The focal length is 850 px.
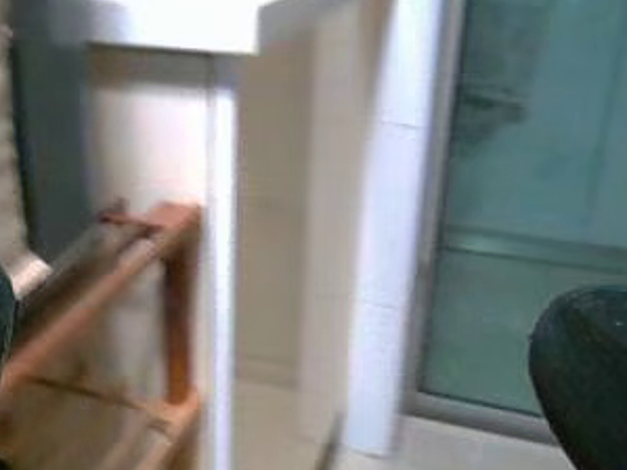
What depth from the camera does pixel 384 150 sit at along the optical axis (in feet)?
3.500

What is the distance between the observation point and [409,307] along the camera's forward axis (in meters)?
1.152

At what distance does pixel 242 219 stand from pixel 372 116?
1.345 feet

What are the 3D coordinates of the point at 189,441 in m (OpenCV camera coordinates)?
(-0.113, 0.184, 0.739)

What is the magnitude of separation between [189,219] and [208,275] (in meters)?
0.066

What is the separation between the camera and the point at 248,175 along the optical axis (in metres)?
0.683

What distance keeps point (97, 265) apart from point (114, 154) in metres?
0.144

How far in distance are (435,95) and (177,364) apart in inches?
20.65

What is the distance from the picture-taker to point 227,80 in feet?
2.053

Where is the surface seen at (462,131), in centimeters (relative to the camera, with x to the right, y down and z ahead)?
(20.2, -14.6, 121.8)

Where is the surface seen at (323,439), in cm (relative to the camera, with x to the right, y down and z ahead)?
(0.8, 26.9, 111.5)

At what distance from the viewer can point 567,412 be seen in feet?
0.321

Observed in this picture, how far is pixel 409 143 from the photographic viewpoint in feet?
3.476

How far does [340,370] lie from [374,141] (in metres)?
0.312

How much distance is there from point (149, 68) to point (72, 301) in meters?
0.216

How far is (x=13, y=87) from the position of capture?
419mm

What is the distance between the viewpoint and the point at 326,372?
1.056m

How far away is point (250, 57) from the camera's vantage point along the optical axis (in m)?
0.635

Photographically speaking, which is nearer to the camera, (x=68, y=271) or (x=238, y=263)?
(x=68, y=271)
